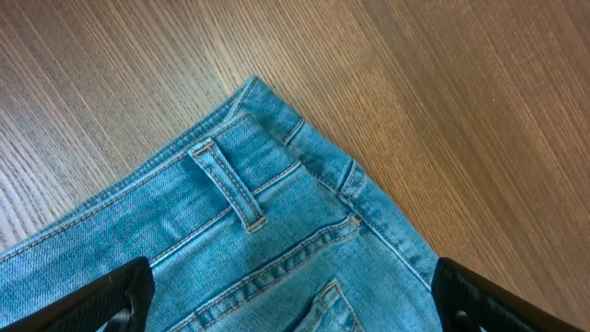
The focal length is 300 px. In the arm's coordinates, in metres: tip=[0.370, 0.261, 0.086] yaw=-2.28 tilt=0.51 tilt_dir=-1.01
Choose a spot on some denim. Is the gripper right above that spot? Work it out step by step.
Denim: pixel (283, 248)
Going straight down, the gripper lands at: (270, 227)
Offset right in the picture ≈ 0.009 m
Offset up in the picture ≈ -0.013 m
Picture right, in the arm's axes = (cos(yaw), sin(yaw)) = (cos(-2.28), sin(-2.28)) = (-0.651, -0.759)
Picture up, in the arm's axes = (-sin(yaw), cos(yaw)) = (0.759, -0.651)
Move = offset right × picture right + offset up × picture up = 0.009 × (-0.651, -0.759) + (-0.013) × (0.759, -0.651) = (-0.016, 0.002) m
Target = tip + move = (0.370, 0.261) + (-0.016, 0.002) = (0.354, 0.263) m
Length of the move = √((-0.016)² + 0.002²) = 0.016 m
Lined up (within 0.02 m)? 0.016 < 0.02, so yes
